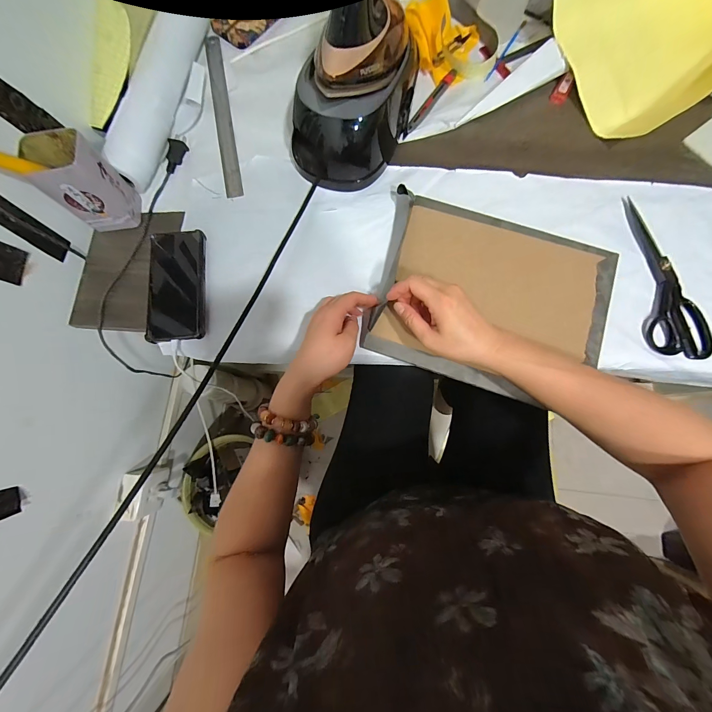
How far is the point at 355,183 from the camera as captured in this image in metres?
0.477

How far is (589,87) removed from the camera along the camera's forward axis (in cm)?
50.5

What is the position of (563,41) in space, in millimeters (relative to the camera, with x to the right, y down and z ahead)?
(325, -495, 488)

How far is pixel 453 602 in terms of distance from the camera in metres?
0.199

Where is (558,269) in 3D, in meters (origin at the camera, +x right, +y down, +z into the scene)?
(0.285, -0.121, 0.436)

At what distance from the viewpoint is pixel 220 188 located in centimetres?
48.9

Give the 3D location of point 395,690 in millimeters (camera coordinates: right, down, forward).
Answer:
(20, 174, 162)

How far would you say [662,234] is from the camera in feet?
1.503

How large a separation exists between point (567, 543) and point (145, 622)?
0.915 meters

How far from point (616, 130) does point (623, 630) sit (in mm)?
654

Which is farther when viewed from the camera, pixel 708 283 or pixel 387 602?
pixel 708 283

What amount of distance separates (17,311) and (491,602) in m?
0.602

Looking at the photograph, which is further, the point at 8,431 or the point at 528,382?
the point at 8,431

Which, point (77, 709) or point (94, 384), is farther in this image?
point (77, 709)

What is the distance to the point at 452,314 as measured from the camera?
34.2 centimetres

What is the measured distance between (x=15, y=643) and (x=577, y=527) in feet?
2.553

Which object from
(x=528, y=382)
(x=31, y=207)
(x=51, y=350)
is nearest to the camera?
(x=528, y=382)

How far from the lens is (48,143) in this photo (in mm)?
392

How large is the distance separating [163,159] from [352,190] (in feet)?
1.004

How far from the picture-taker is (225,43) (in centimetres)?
54.6

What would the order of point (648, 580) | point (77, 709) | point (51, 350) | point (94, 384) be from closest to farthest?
point (648, 580) < point (51, 350) < point (94, 384) < point (77, 709)

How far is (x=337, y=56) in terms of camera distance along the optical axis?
356mm

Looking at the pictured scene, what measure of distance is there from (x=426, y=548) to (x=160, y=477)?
643 millimetres
